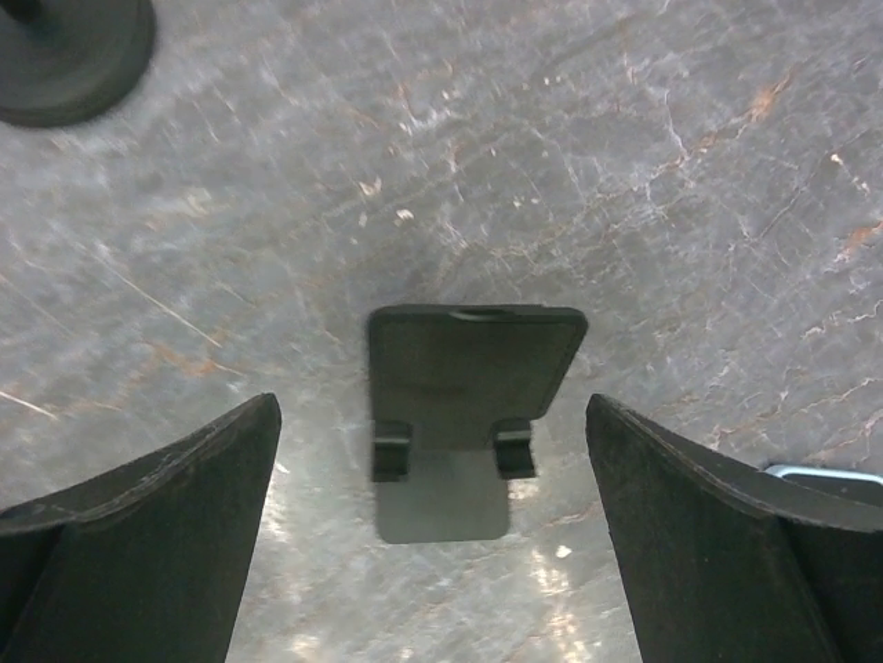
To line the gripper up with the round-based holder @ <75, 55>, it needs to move one hundred eighty-six millimetres left.
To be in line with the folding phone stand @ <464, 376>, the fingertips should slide eleven millimetres right.
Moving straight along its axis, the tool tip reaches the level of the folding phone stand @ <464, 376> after twenty-seven millimetres.
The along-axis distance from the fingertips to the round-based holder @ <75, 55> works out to two hundred ten millimetres.
